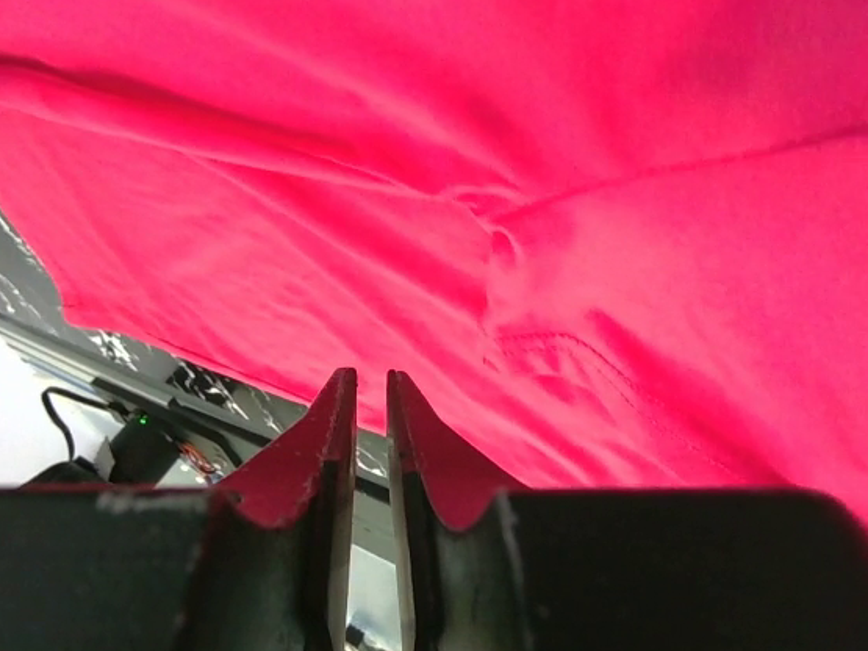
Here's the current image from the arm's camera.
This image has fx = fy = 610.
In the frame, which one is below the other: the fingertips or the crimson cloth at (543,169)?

The fingertips appear below the crimson cloth at (543,169) in the frame.

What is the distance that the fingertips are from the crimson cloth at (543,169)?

I'd put it at 7.6 centimetres.

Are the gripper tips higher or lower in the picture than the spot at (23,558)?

In the picture, the gripper tips appear higher than the spot at (23,558).

